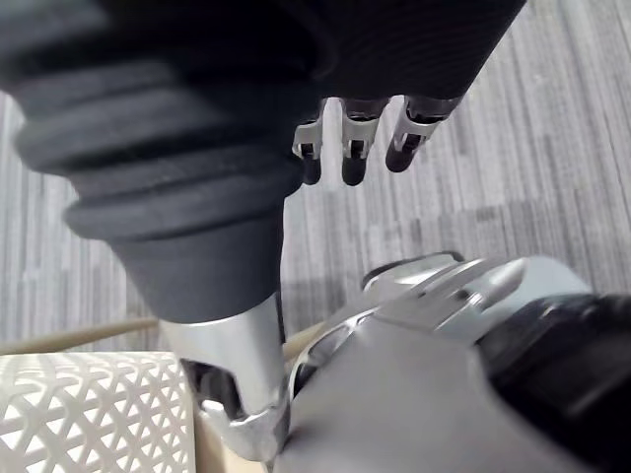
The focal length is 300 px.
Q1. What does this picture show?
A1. A close-up of black and silver robot hand parts, with a white lattice-sided basket at the lower left and a grey streaked floor behind.

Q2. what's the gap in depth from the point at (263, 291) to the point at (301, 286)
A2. 58.9 centimeters

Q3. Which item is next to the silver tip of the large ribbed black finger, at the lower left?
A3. The white lattice basket

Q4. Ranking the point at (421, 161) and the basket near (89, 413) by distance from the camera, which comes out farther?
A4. The point at (421, 161)

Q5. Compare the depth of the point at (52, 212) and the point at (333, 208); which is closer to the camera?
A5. The point at (333, 208)

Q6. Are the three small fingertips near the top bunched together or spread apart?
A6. They are spread slightly apart, with gaps between them.

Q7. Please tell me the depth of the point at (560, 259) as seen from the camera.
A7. 51.6 centimeters

